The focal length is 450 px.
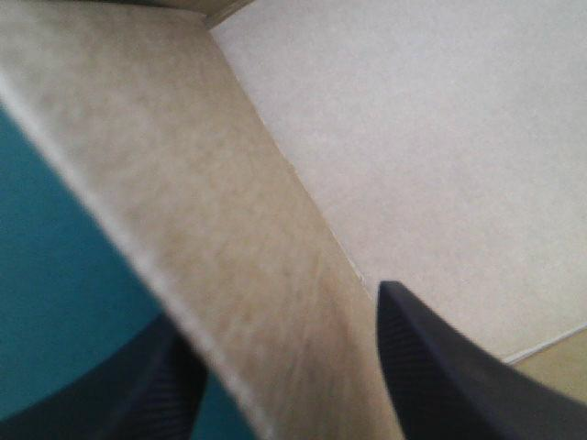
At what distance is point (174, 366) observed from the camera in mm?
89

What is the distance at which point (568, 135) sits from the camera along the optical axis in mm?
171

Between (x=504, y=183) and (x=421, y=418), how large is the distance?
11.5 cm

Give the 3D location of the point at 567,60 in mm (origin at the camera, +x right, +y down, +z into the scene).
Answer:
(100, -50, 166)

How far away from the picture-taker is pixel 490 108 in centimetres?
17.0

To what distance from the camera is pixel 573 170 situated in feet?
0.57

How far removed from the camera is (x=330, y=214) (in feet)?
0.59

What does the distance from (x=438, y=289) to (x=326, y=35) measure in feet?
0.36

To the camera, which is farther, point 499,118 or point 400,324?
point 499,118

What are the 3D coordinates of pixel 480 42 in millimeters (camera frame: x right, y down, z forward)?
(69, -56, 166)

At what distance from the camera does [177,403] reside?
9.1cm

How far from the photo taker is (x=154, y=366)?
0.08 m

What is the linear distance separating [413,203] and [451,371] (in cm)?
10.8

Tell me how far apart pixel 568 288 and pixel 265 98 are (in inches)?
5.55

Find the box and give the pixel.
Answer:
(230,230)

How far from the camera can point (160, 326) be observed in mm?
94

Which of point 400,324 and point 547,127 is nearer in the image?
point 400,324
